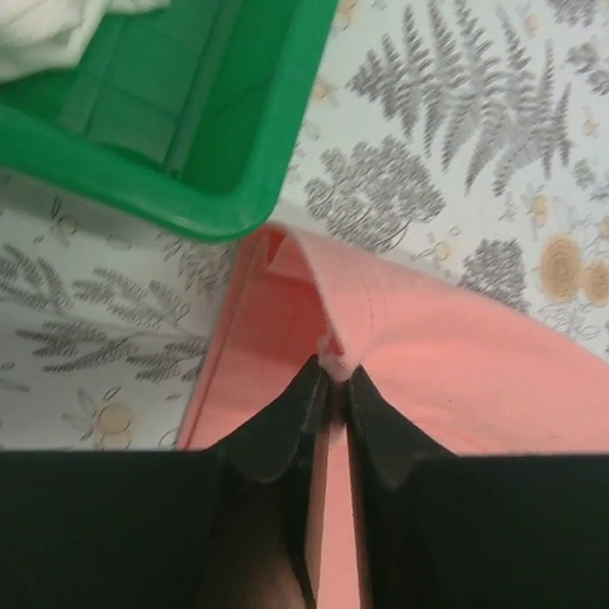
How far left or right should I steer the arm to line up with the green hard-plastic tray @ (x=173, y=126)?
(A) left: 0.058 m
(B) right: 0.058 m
(A)

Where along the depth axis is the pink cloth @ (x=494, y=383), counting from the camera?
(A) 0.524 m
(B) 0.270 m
(B)

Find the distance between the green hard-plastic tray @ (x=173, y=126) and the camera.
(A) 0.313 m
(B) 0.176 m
(B)

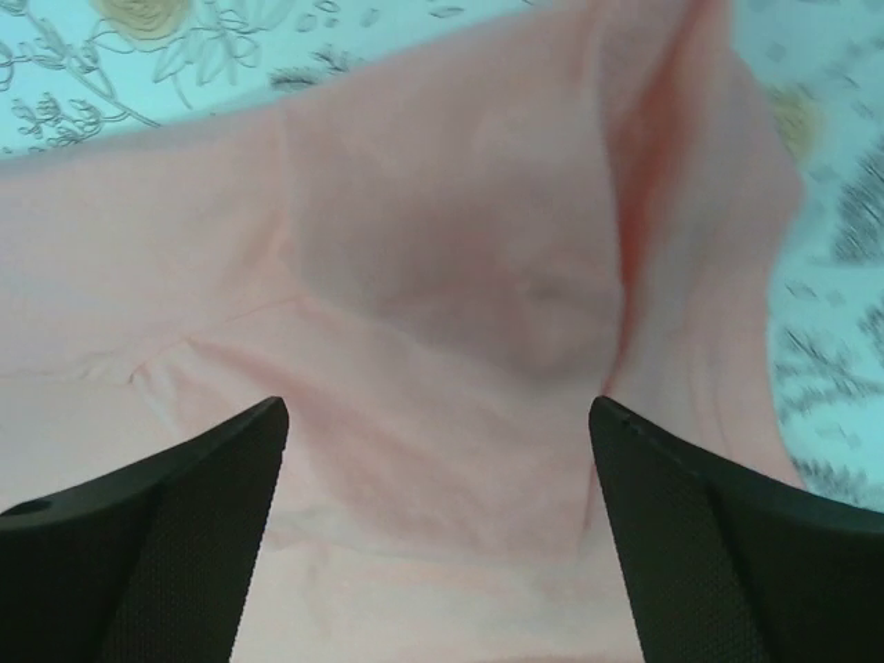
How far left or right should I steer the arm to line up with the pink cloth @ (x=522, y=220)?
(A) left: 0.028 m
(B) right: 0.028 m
(B)

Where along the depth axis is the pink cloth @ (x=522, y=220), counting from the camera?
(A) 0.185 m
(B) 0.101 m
(A)

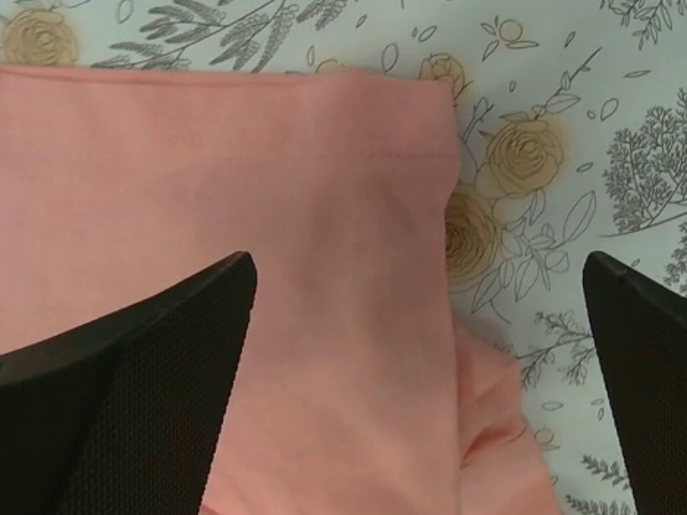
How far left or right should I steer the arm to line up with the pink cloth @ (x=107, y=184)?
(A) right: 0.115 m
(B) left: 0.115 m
(B)

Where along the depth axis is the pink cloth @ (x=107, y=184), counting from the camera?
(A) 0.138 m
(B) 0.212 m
(B)

